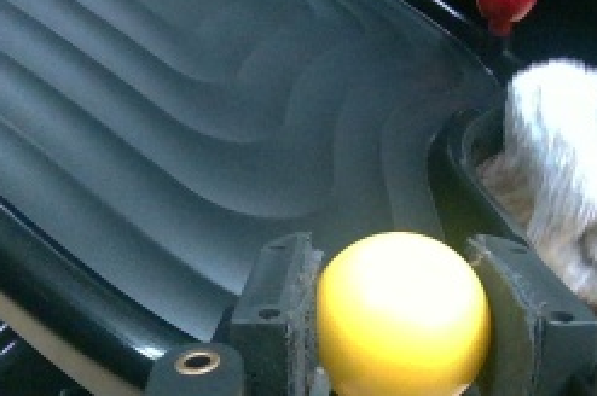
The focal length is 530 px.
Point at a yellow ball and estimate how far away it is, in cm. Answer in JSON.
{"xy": [402, 307], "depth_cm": 8.5}
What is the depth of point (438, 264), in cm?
9.2
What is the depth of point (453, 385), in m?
0.086
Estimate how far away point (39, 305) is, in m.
0.098
